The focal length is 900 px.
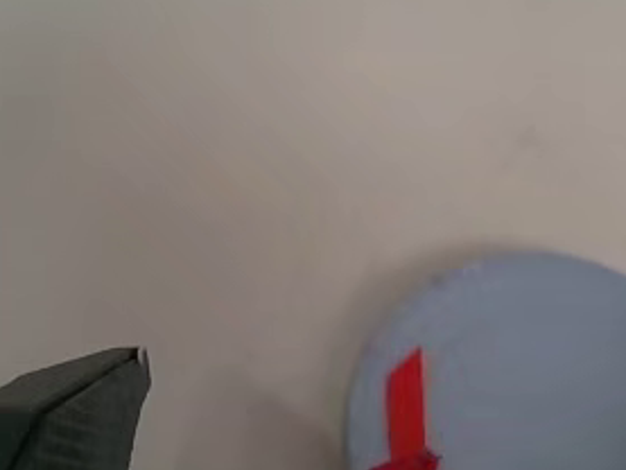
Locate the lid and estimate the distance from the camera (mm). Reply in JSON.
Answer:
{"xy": [552, 444], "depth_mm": 107}

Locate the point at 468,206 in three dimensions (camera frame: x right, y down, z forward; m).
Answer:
(0.025, -0.005, 0.143)

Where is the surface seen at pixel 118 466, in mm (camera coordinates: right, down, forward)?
(-20, 24, 92)

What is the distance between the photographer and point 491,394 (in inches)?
4.37

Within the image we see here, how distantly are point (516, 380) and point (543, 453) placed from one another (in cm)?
1.0

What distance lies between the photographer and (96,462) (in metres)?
0.09

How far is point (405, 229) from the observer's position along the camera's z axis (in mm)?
140

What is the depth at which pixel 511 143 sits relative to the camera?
0.498 feet

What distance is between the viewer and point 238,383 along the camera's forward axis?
4.85 inches

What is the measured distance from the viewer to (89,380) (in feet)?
0.28

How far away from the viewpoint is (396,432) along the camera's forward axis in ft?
0.36

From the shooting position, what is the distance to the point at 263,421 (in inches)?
4.70
